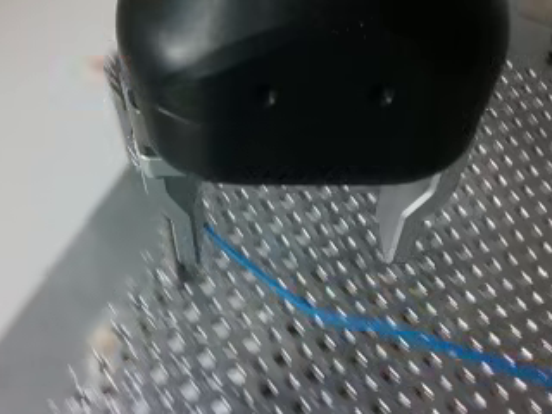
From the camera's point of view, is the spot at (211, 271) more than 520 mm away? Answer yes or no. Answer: No.
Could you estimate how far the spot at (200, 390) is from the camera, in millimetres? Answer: 294 mm.
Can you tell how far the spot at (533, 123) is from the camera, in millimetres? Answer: 424 mm.
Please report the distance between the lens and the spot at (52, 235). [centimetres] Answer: 34 cm.
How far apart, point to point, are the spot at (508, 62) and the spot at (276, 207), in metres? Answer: 0.25 m.
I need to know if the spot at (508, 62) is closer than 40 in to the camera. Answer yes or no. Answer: Yes.
